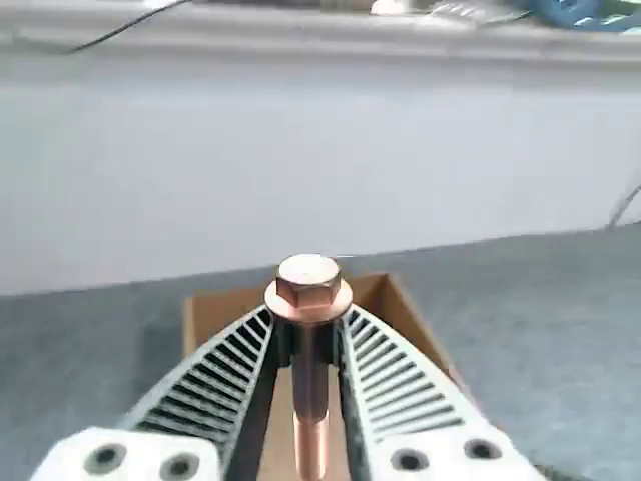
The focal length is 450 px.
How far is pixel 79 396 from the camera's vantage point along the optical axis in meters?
0.372

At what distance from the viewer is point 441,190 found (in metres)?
0.557

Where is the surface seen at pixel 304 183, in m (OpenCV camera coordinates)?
(-0.016, -0.063, 0.505)

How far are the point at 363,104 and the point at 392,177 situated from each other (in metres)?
0.097

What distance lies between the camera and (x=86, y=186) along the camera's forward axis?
1.442ft

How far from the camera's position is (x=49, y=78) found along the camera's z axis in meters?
0.386

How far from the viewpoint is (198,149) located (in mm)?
454

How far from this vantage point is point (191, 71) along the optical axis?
0.416m

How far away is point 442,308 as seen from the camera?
50.6 centimetres

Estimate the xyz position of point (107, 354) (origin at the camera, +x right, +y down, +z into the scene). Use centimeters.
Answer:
(-19.3, 10.5, 41.5)

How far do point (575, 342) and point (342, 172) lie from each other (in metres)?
0.303

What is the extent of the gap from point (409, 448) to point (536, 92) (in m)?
0.537

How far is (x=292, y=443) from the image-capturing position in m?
0.341

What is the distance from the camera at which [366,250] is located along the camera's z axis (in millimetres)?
576

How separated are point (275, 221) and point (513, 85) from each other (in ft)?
1.002

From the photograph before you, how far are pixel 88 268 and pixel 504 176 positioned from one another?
1.633ft

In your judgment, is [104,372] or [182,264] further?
[182,264]

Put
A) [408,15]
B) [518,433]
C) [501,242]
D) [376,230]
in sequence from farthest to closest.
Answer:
[501,242], [376,230], [408,15], [518,433]

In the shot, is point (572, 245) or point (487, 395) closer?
point (487, 395)

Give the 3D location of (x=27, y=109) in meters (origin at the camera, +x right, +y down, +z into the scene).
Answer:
(-0.253, -0.113, 0.392)

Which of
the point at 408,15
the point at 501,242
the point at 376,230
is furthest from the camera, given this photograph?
the point at 501,242

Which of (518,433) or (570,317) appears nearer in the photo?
(518,433)

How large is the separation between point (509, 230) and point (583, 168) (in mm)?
121
